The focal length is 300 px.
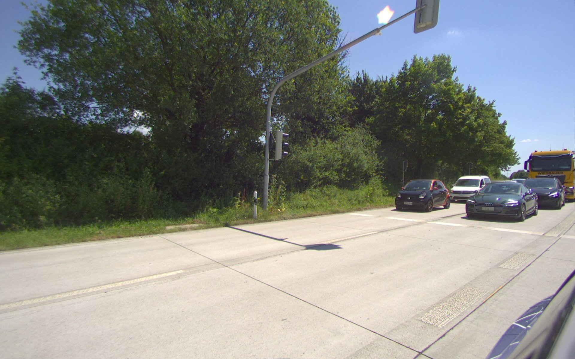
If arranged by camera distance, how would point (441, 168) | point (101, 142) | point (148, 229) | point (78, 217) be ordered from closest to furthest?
point (148, 229), point (78, 217), point (101, 142), point (441, 168)

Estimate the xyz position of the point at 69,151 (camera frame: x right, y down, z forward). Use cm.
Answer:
(-781, -87, 1083)

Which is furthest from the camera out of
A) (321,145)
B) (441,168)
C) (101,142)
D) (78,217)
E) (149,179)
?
(441,168)

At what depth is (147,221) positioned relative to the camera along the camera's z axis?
9.24m

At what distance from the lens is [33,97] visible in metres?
11.2

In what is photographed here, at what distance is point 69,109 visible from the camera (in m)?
13.1

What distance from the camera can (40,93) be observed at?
1129 cm

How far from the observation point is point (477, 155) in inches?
1359

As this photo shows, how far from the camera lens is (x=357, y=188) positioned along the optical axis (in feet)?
67.7

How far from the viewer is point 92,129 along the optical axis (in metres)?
13.6

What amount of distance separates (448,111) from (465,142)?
5.25 meters

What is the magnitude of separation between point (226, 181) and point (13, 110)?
26.5ft

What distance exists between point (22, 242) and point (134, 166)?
200 inches

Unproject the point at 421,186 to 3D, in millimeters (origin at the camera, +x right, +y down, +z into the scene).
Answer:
(7278, 554, 15711)

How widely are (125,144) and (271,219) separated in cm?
811

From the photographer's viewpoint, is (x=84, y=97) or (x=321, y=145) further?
(x=321, y=145)

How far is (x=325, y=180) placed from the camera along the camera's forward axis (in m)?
18.9

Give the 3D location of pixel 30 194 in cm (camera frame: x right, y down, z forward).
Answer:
(-746, 52, 877)

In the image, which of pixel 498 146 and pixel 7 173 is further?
pixel 498 146

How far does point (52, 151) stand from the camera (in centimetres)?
1057

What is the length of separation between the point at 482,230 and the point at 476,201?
11.5 ft

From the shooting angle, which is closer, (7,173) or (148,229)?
(148,229)

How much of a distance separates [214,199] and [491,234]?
1030 cm
